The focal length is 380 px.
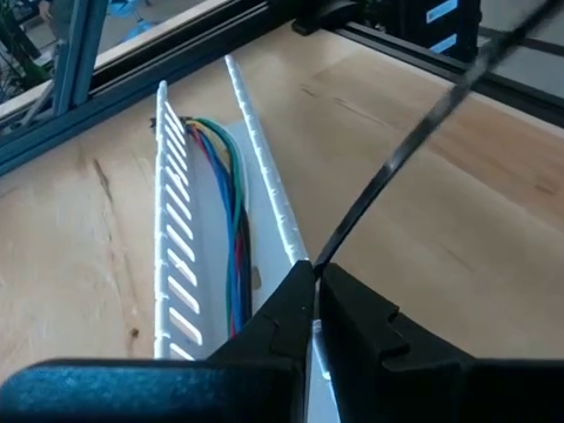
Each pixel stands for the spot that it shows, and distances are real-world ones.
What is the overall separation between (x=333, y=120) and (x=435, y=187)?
0.085m

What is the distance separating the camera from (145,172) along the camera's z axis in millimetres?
269

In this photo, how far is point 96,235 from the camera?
0.783 ft

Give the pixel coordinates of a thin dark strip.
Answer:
(421,129)

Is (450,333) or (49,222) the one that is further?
(49,222)

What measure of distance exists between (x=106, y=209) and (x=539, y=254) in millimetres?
244

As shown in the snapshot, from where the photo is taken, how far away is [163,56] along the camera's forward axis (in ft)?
1.138

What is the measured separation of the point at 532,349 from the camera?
13.1 centimetres

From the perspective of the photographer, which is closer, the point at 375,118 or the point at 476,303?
the point at 476,303

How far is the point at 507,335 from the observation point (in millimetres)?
136

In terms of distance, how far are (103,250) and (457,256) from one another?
193 millimetres

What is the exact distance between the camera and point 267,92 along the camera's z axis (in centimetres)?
29.1

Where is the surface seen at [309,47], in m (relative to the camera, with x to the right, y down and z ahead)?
(0.023, -0.137, 0.317)

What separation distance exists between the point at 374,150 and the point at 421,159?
1.05 inches

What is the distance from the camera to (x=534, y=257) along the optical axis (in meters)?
0.151

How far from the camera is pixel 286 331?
2.57 inches

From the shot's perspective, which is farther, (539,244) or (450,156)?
(450,156)

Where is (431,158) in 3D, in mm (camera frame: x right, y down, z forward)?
(79, -28, 201)
